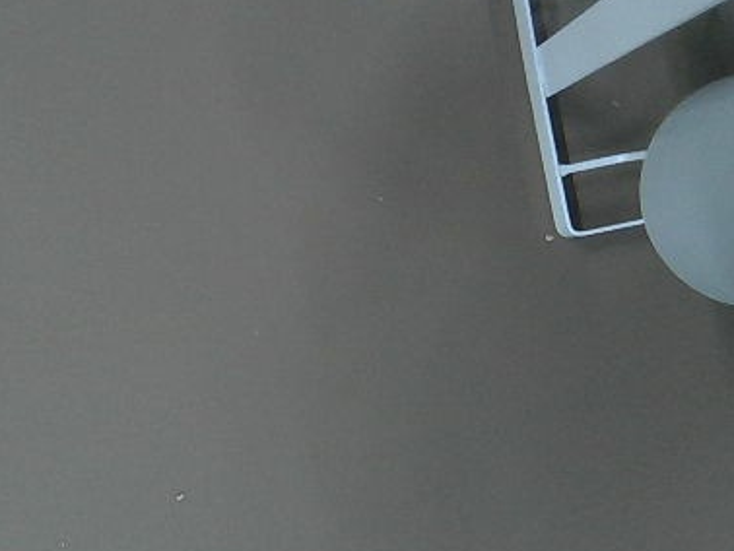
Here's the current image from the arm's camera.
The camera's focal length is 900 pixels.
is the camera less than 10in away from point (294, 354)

Nope.

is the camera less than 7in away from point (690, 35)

Nope.

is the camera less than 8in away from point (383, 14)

Nope.

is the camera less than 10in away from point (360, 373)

Nope.

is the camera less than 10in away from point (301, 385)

Nope.

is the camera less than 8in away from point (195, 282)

Nope.

